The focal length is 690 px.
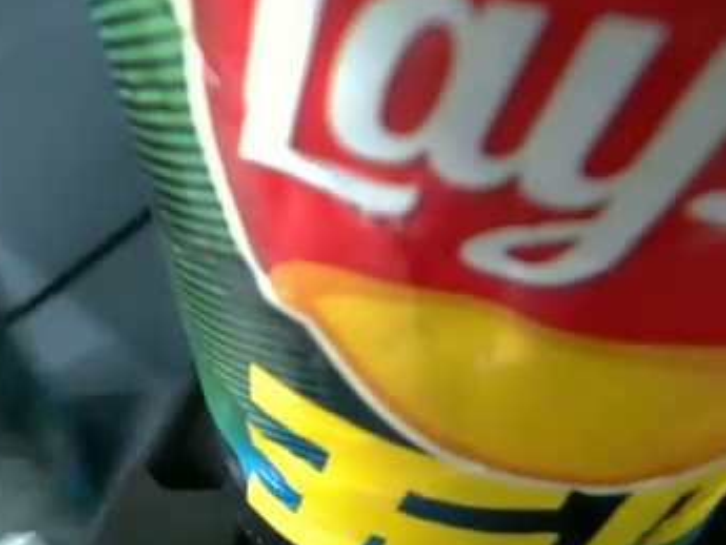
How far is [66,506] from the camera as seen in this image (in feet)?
0.566

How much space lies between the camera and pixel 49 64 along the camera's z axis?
337 mm

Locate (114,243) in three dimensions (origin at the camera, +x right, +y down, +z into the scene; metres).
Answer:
(-0.101, -0.012, 0.279)

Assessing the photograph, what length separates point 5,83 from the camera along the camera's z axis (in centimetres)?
32.5

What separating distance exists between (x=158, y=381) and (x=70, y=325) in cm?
4.1

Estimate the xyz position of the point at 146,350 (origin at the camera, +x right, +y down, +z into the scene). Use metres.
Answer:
(-0.079, 0.029, 0.250)

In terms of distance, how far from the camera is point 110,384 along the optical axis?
24.0 centimetres

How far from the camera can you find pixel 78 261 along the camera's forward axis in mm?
270

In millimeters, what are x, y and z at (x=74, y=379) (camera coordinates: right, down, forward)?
(-101, 38, 240)

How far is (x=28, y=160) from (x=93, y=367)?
0.109m

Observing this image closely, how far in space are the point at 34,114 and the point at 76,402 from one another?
5.92 inches

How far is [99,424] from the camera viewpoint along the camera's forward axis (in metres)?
0.231

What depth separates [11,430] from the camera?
13.9cm

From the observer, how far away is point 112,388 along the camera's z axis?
24.0 cm

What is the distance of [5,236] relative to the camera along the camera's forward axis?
0.895ft
